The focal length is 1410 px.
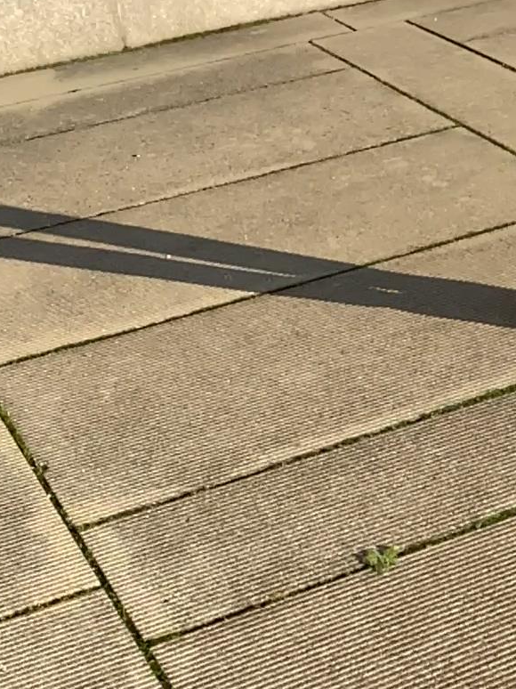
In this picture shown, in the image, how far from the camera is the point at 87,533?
8.57ft

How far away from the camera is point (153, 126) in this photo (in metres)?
4.68

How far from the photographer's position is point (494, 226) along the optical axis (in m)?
3.65

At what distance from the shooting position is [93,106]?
5.00 metres

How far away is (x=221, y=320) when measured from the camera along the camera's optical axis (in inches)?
133

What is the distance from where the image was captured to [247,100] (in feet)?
15.9

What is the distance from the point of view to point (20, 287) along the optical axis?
366 centimetres

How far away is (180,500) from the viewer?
2.68 metres

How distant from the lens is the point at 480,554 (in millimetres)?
2413

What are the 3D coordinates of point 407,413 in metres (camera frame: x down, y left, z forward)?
(0.14, -0.31, 2.89)

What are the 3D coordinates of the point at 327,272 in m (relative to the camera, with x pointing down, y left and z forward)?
(-0.17, -0.17, 3.55)
